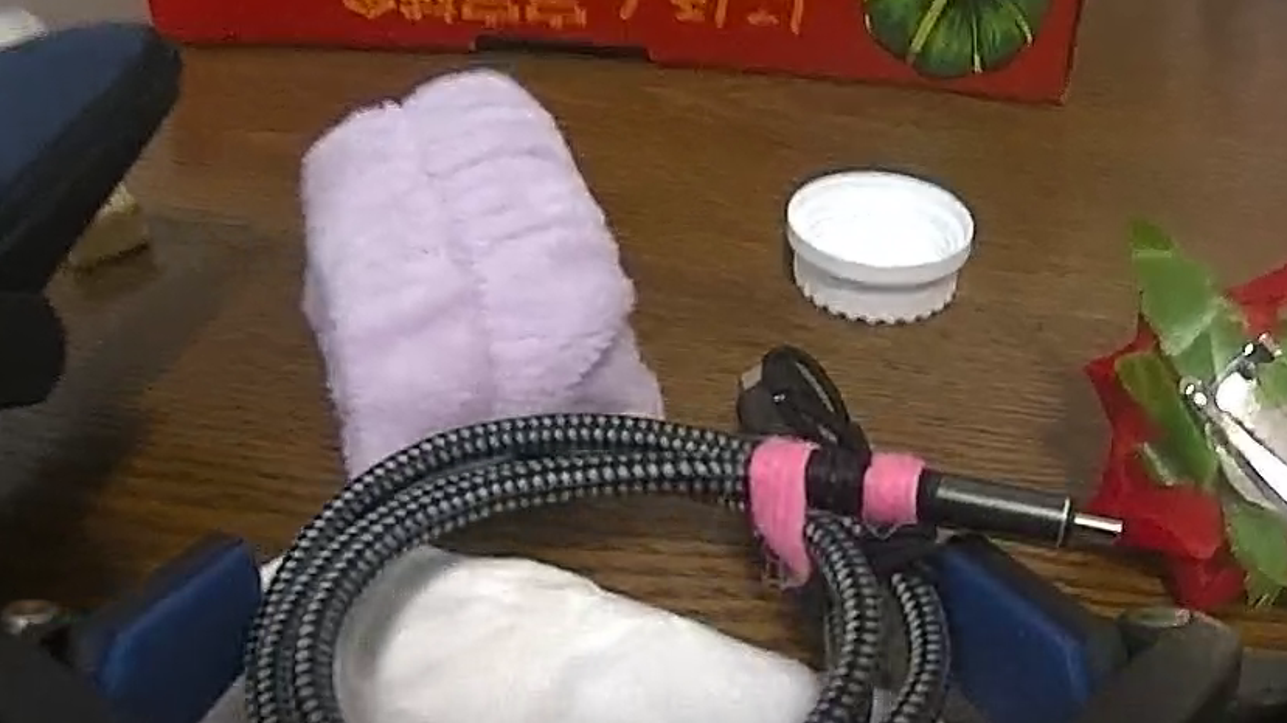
Looking at this image, is the white cap @ <882, 242> narrow enough for a gripper whose fingers open to 18 millimeters? Return a boolean.

false

With the white cap @ <882, 242> as the fixed target, is the red-green clip moved down or up in the image?

up

Which way across the photo must the white cap @ <882, 242> be dragged so that it reaches the lilac towel @ <471, 247>? Answer right or left.

left

Which horizontal direction must the red-green clip itself travel to be centred in the picture?

left

Down or up in the picture: which way must the lilac towel @ <471, 247> go to end up at the red-green clip?

down

